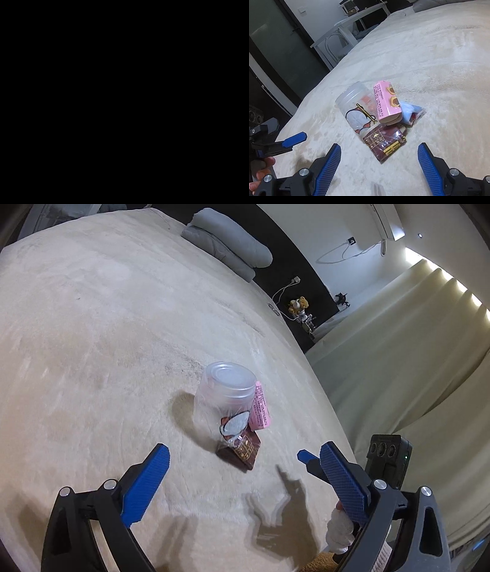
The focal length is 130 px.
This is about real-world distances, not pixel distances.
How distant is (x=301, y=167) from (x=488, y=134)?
1.338 ft

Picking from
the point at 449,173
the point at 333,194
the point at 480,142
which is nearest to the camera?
the point at 449,173

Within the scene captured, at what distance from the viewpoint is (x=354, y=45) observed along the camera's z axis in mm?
1132

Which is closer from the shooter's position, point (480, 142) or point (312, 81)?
point (480, 142)

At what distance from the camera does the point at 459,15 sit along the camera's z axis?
1.387ft

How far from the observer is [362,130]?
21.2 centimetres

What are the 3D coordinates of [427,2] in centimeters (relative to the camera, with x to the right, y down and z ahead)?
(50.3, -89.9, 92.3)

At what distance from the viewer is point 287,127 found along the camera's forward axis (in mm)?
537

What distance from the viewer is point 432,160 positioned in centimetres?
8.4

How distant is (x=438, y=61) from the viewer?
27.6 cm

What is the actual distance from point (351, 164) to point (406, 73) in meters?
0.23

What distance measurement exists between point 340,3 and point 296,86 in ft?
5.03

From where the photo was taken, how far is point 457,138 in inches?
5.58

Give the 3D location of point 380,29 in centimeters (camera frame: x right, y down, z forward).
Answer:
(8.0, -58.6, 103.3)

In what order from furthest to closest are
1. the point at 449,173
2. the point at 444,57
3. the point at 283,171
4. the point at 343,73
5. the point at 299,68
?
the point at 299,68
the point at 343,73
the point at 283,171
the point at 444,57
the point at 449,173

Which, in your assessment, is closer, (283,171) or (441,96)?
(441,96)

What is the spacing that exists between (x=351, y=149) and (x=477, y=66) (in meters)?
0.30

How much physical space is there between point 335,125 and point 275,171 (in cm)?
33.8

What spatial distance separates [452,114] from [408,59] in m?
0.23

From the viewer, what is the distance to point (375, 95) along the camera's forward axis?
20.5 centimetres

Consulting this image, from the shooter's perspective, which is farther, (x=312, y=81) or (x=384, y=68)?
(x=312, y=81)

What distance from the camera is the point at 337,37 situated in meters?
1.68

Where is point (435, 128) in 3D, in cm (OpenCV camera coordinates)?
(9.3, 4.1, 17.1)
